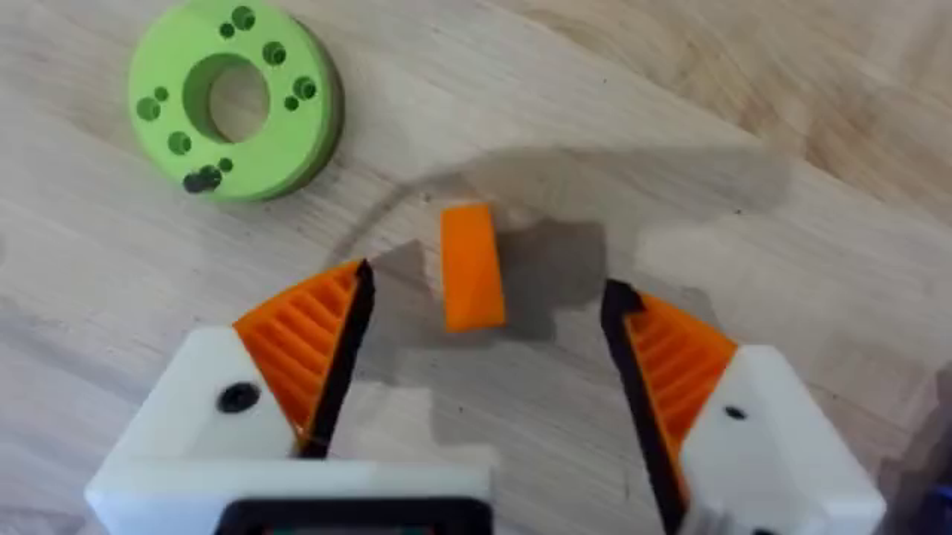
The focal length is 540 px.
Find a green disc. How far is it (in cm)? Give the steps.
Location: (216, 34)
Endpoints: (130, 100), (341, 100)
Size in the image = 341 - 130 = 211 px
Physical size ~ 9.0 cm
Depth = focal length * physical size / size in the image = 540 * 9.0 / 211 = 23.0 cm
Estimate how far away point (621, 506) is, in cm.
27.5
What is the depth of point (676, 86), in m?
0.251
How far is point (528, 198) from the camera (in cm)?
25.7
